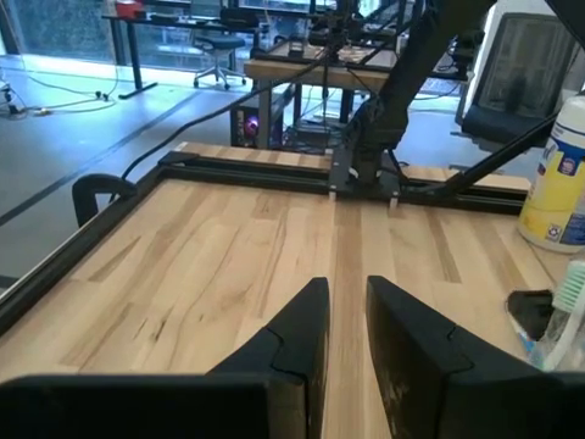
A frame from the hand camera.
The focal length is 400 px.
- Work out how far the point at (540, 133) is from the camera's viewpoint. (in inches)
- 23.3 inches
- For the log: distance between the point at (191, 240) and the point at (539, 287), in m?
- 0.477 metres
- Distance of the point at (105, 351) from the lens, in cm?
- 39.0 centimetres
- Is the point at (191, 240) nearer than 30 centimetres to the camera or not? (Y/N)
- N
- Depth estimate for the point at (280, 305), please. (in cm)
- 45.9 centimetres
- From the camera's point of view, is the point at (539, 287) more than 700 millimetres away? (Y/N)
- N
